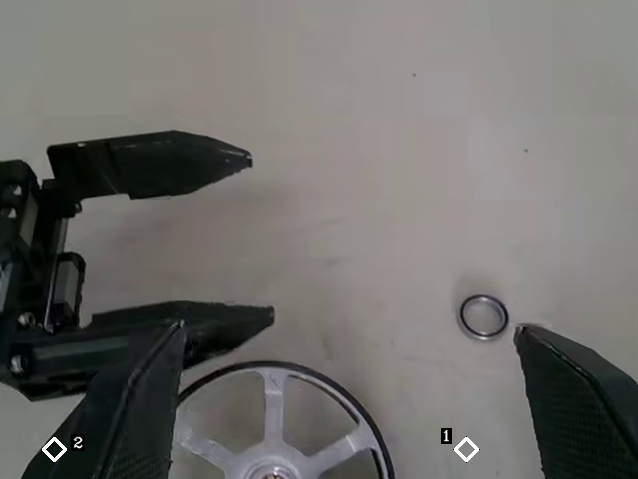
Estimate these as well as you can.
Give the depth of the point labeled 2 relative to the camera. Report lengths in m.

About 0.065 metres

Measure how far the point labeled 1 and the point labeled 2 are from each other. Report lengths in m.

About 0.152 metres

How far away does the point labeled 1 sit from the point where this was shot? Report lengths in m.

About 0.181 metres

